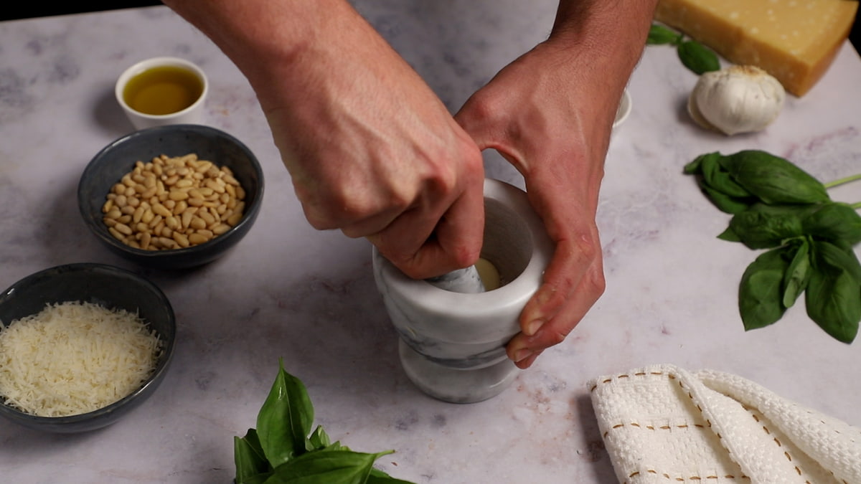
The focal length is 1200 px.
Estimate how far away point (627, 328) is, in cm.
72.4
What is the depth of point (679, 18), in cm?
89.0
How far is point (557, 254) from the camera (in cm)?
62.8
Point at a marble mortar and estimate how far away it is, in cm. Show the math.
Location: (469, 320)
Endpoints: (421, 389), (528, 200)
Apparent size = √((528 − 421)² + (389 − 200)²) = 217 px
Actual size ≈ 11.5 cm
Depth = focal length × actual size / apparent size = 1200 × 11.5 / 217 = 63.6 cm
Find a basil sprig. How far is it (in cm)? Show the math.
Location: (298, 444)
Endpoints: (249, 429), (410, 482)
Apparent size = √((410 − 249)² + (482 − 429)²) = 169 px
Actual size ≈ 8.7 cm
Depth = focal length × actual size / apparent size = 1200 × 8.7 / 169 = 61.8 cm
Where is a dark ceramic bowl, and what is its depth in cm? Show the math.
Location: (171, 146)
Endpoints: (77, 193), (262, 179)
Apparent size = √((262 − 77)² + (193 − 179)²) = 186 px
Actual size ≈ 11.5 cm
Depth = focal length × actual size / apparent size = 1200 × 11.5 / 186 = 74.2 cm
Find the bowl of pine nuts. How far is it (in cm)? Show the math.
Location: (172, 195)
Endpoints: (79, 203), (262, 186)
Apparent size = √((262 − 79)² + (203 − 186)²) = 184 px
Actual size ≈ 11.3 cm
Depth = focal length × actual size / apparent size = 1200 × 11.3 / 184 = 73.7 cm
